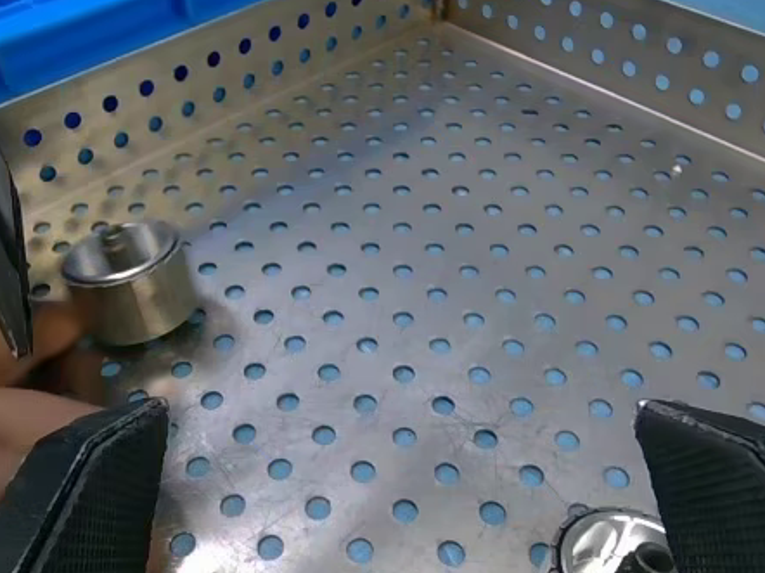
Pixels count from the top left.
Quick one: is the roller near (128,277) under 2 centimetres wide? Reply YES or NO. NO
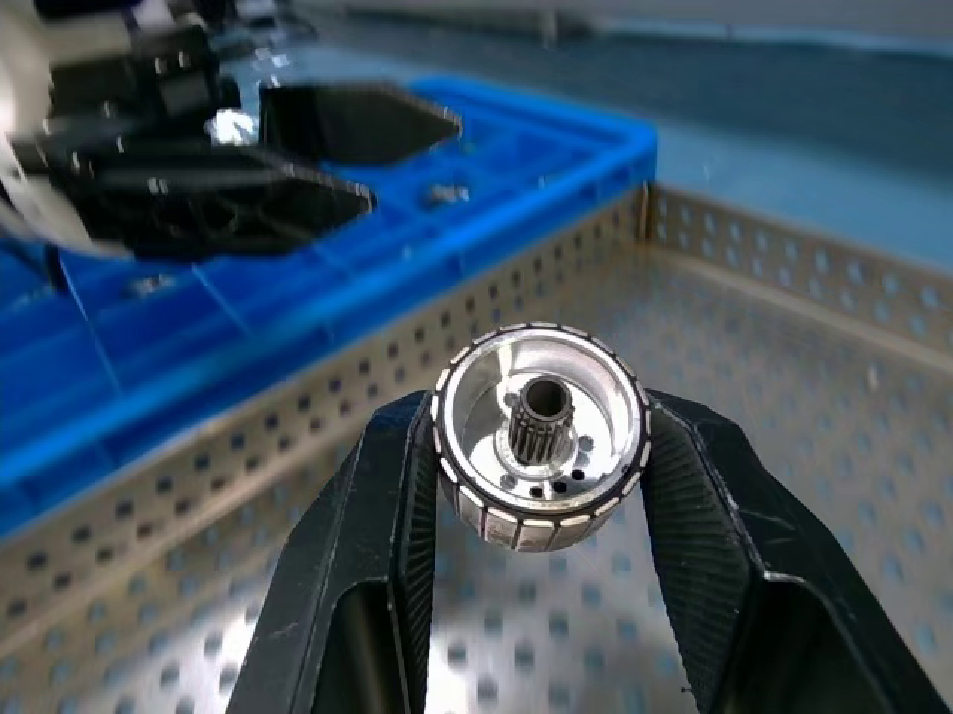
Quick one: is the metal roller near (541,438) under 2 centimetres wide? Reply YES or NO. NO
